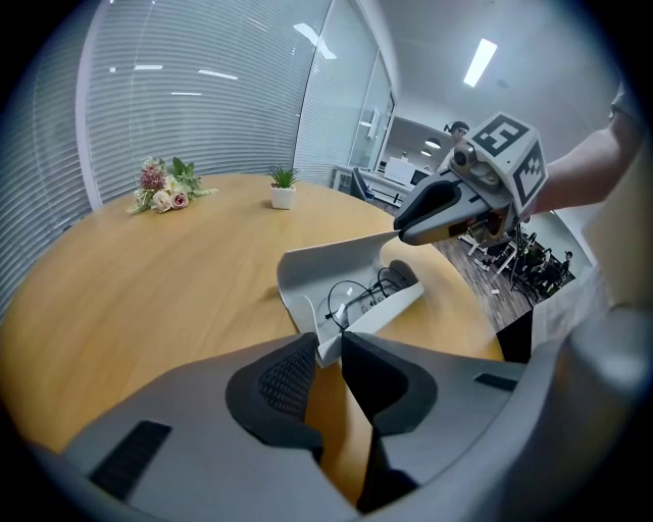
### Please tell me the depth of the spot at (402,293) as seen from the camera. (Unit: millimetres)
Approximately 155 mm.

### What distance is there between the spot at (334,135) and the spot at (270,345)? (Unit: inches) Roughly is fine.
Around 68 in, point to point.

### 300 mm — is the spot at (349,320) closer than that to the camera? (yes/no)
yes

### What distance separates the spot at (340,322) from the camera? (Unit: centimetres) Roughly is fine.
About 14 cm.

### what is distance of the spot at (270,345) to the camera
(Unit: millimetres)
Roughly 81 mm.

